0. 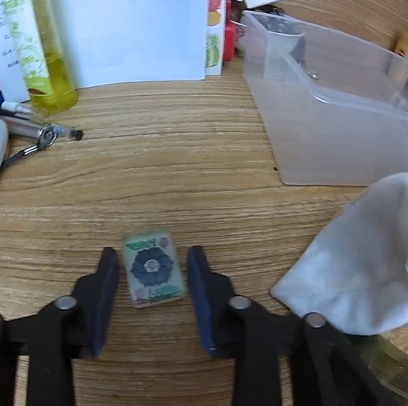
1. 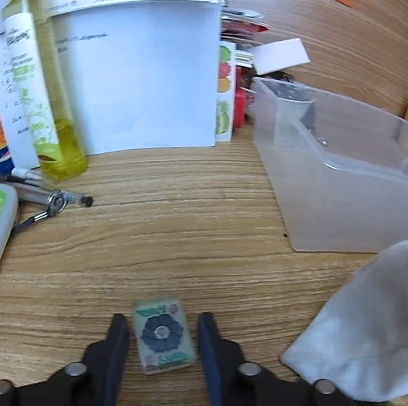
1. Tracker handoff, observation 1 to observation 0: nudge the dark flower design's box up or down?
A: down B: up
B
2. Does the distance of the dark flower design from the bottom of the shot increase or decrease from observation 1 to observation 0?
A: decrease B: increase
B
